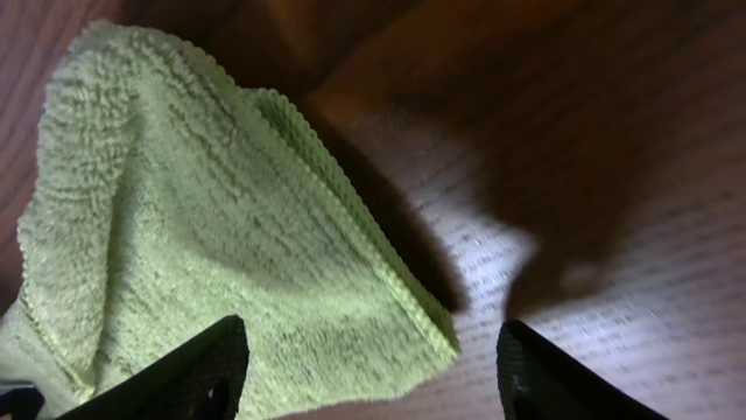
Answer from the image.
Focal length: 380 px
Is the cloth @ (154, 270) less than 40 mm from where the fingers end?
nope
